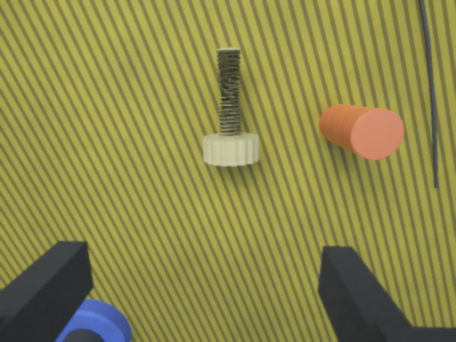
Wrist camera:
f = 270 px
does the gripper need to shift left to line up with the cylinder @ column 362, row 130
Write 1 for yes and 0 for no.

0

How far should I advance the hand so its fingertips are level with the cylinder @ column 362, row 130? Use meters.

0.088 meters in the pointing direction.

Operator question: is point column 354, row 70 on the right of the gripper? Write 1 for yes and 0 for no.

1

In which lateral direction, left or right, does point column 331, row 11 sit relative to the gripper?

Right, judging by the image.

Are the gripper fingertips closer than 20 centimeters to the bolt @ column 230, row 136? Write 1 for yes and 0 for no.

1

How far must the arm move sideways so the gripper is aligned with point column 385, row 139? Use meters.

It comes to 0.109 meters right.

